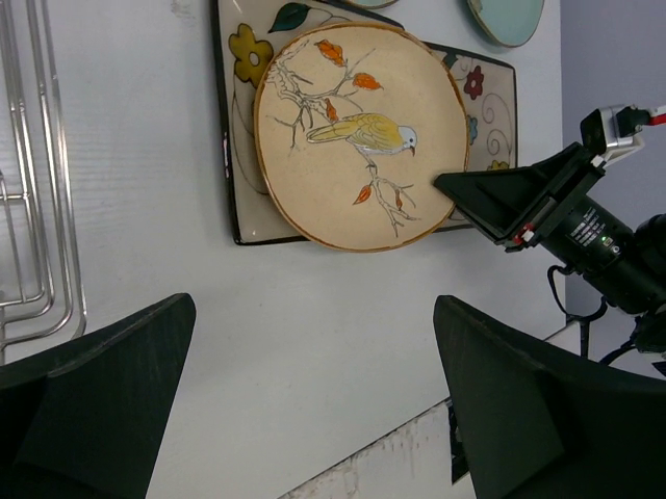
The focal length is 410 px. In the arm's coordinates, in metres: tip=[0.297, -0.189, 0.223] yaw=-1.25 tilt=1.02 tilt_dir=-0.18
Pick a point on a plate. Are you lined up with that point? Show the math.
Plate: pixel (361, 116)
Going straight down, the gripper lands at: (158, 268)
Gap right in the picture ≈ 0.159 m
Gap up in the picture ≈ 0.130 m
Picture right, in the arm's axes = (cos(yaw), sin(yaw)) = (cos(-1.25), sin(-1.25)) = (0.315, -0.949)
Picture up, in the arm's axes = (-sin(yaw), cos(yaw)) = (0.949, 0.315)
Move = gap right * picture right + gap up * picture up = 0.159 * (0.315, -0.949) + 0.130 * (0.949, 0.315) = (0.173, -0.110) m
New position = tip + move = (0.297, -0.189) + (0.173, -0.110) = (0.470, -0.299) m
Length of the move = sqrt(0.173^2 + (-0.110)^2) = 0.205 m
Lined up (within 0.02 m)? 0.205 >= 0.02, so no
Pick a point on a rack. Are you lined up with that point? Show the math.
Rack: pixel (43, 300)
Going straight down, the gripper lands at: (158, 268)
Gap right in the picture ≈ -0.074 m
Gap up in the picture ≈ -0.020 m
Picture right, in the arm's axes = (cos(yaw), sin(yaw)) = (cos(-1.25), sin(-1.25)) = (0.315, -0.949)
Picture up, in the arm's axes = (-sin(yaw), cos(yaw)) = (0.949, 0.315)
Move = gap right * picture right + gap up * picture up = -0.074 * (0.315, -0.949) + (-0.020) * (0.949, 0.315) = (-0.042, 0.064) m
New position = tip + move = (0.297, -0.189) + (-0.042, 0.064) = (0.255, -0.125) m
Length of the move = sqrt((-0.042)^2 + 0.064^2) = 0.077 m
Lined up (within 0.02 m)? 0.077 >= 0.02, so no
